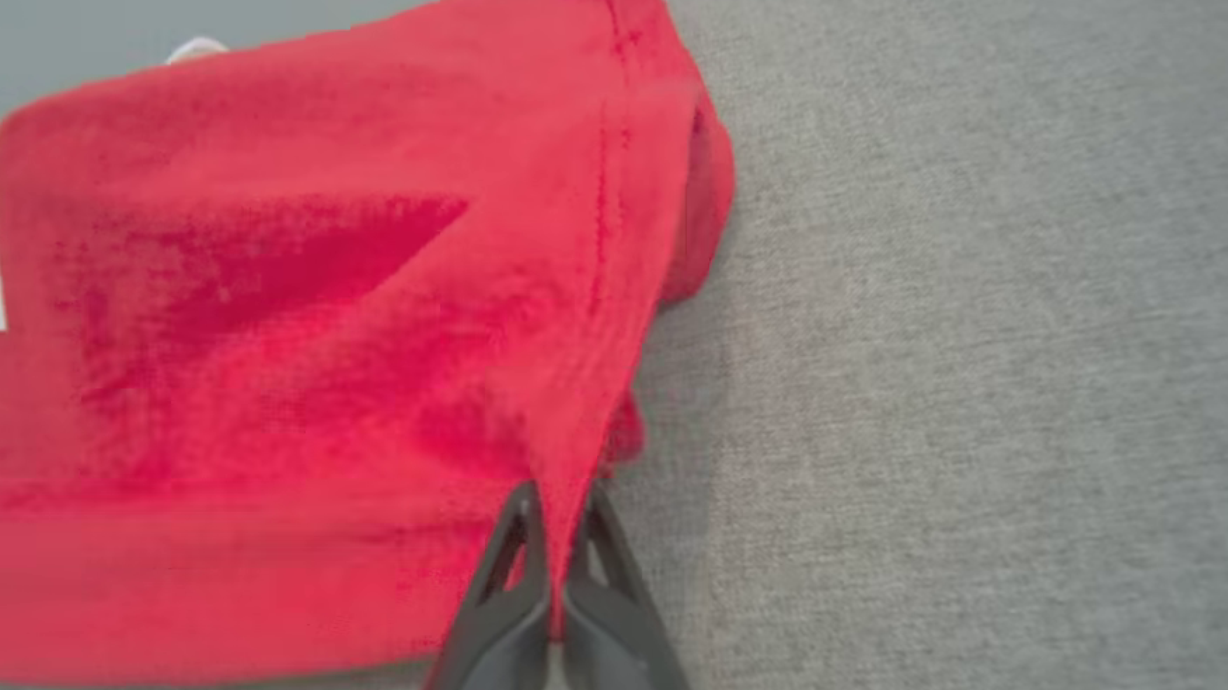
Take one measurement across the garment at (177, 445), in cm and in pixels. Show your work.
Actual span ≈ 12.0 cm
Endpoints: (79, 89), (242, 680)
Apparent span = sqrt((242 - 79)^2 + (680 - 89)^2) = 613 px
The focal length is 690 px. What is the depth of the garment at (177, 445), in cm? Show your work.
Depth = focal length * actual span / apparent span = 690 * 12.0 / 613 = 13.5 cm
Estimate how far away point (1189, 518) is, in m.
0.11
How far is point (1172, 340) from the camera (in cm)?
12.6
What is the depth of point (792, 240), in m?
0.16
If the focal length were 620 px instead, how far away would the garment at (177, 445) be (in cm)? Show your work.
Depth = focal length * actual span / apparent span = 620 * 12.0 / 613 = 12.1 cm
